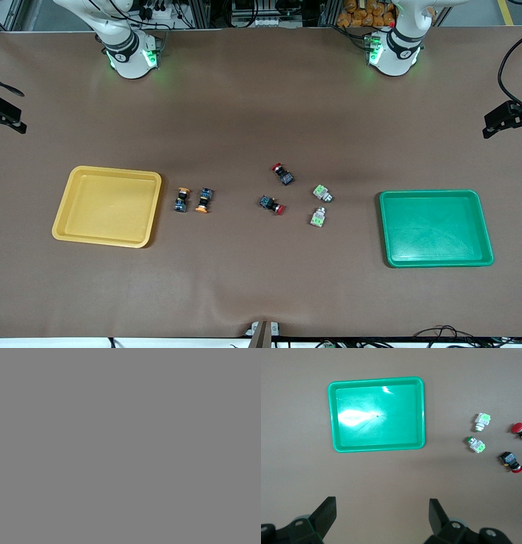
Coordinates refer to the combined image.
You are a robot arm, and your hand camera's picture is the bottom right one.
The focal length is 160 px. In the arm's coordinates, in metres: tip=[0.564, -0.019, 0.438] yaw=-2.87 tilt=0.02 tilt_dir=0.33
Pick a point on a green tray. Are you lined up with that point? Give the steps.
Green tray: at (395, 426)
Going straight down, the gripper lands at: (392, 453)
Offset right in the picture ≈ 0.014 m
Offset up in the picture ≈ 0.104 m
Picture right, in the arm's axes = (cos(yaw), sin(yaw)) = (cos(-2.87), sin(-2.87)) = (-0.963, -0.268)
Picture up, in the arm's axes = (-sin(yaw), cos(yaw)) = (0.268, -0.963)
Move = offset right * picture right + offset up * picture up = 0.014 * (-0.963, -0.268) + 0.104 * (0.268, -0.963) = (0.014, -0.104) m
Target = tip + move = (0.564, -0.019) + (0.014, -0.104) = (0.578, -0.123) m
Length of the move = sqrt(0.014^2 + (-0.104)^2) = 0.105 m
Lined up (within 0.02 m)? 0.105 >= 0.02, so no
